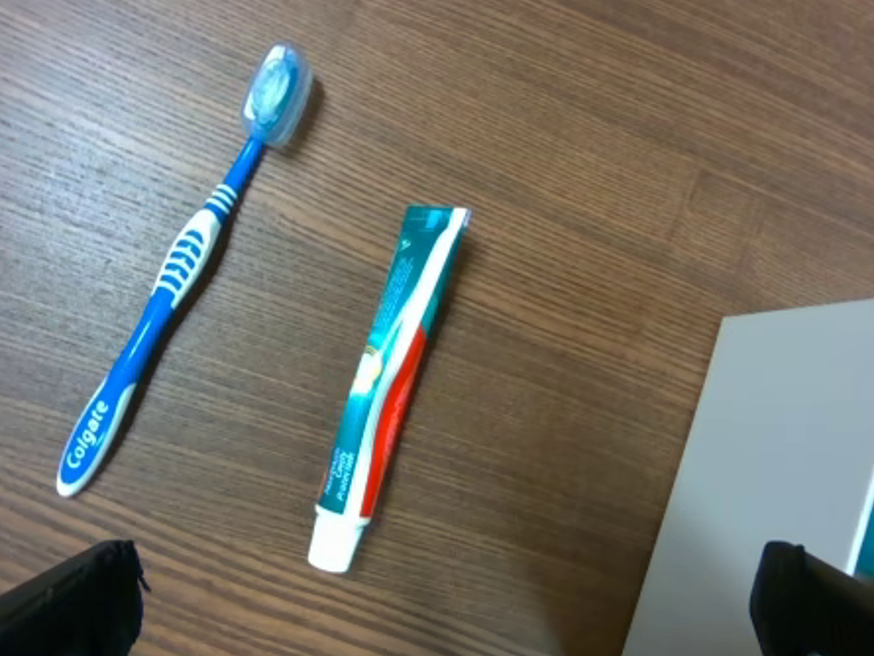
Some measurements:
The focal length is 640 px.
Question: Up or down, and how much, to bring the fingers in line with the toothbrush located at (277, 97) in the wrist camera picture? Use meters. Round it. Format: JSON Count down as positive.
Answer: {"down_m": -0.05}

Question: whats the distance to the toothpaste located at (435, 224) from the gripper fingers
Use meters. Round it. Format: JSON
Answer: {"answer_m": 0.17}

Question: Forward distance along the approach axis, fingertips to the toothbrush located at (277, 97)? Use meters. Round it. Format: JSON
Answer: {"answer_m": 0.18}

